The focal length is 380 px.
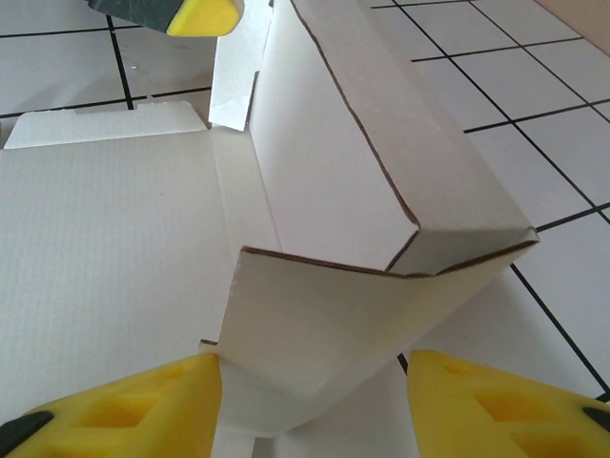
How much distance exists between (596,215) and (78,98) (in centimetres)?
39.2

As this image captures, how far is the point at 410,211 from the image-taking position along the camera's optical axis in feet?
0.29

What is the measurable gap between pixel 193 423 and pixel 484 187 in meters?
0.09

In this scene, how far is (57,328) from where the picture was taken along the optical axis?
0.600 feet

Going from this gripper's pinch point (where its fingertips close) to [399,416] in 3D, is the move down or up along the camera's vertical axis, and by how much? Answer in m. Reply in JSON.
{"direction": "down", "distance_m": 0.055}

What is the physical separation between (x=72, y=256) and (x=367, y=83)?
179 millimetres

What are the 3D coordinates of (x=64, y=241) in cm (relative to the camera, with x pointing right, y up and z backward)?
(-13.5, -0.5, -20.9)

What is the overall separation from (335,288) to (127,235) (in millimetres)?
180

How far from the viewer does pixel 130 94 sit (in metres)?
0.28

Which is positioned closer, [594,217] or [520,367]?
[520,367]

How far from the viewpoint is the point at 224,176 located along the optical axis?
25.1 cm

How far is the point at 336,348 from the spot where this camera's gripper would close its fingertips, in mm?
8

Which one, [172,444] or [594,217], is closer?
[172,444]

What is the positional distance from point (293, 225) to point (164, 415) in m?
0.13

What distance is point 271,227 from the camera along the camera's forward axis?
0.755ft

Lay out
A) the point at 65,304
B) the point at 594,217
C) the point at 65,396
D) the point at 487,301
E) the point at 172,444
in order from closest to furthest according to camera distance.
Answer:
the point at 172,444
the point at 65,396
the point at 65,304
the point at 487,301
the point at 594,217

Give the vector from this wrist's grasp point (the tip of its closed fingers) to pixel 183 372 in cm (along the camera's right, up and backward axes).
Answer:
(-2.8, 0.5, 1.4)

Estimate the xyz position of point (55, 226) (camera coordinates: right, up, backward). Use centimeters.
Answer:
(-14.3, 0.4, -21.4)

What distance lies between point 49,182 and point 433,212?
237 mm

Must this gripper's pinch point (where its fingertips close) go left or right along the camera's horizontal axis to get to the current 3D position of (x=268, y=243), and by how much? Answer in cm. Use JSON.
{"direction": "left", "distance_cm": 2.4}

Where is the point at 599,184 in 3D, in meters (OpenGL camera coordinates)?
(0.233, 0.038, -0.295)

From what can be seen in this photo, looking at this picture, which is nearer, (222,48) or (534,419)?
(534,419)

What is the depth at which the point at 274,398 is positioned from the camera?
12.2 cm

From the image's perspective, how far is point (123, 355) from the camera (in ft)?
0.59

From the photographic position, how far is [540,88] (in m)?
0.36

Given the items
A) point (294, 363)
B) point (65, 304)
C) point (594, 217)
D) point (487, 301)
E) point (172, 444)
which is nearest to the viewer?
point (172, 444)

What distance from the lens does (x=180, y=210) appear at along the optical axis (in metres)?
0.23
